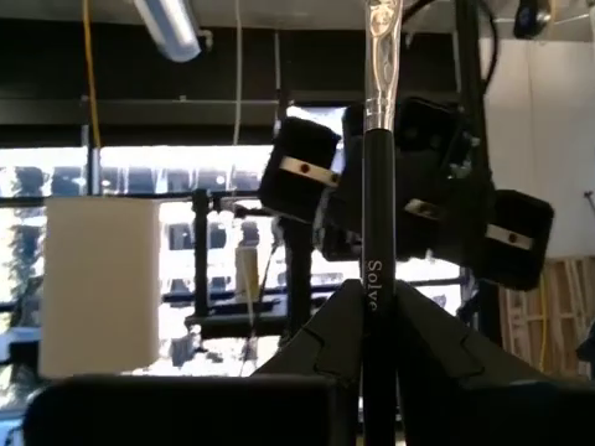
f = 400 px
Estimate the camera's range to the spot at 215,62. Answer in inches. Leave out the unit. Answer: 135.8
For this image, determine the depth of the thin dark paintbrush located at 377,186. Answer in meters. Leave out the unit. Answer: 0.101
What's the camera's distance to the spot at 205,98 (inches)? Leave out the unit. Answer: 134.9
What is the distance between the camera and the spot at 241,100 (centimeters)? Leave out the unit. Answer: 344.3
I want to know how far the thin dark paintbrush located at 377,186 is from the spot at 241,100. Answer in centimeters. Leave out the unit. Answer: 352.8
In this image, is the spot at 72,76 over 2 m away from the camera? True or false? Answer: True
